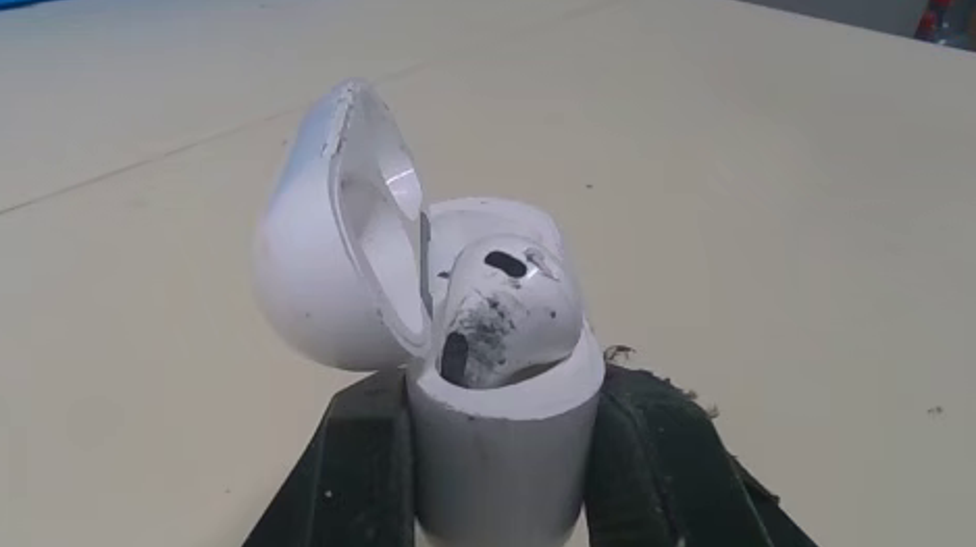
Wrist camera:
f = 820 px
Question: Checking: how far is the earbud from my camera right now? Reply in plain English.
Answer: The distance between the lens and the earbud is 3 inches.

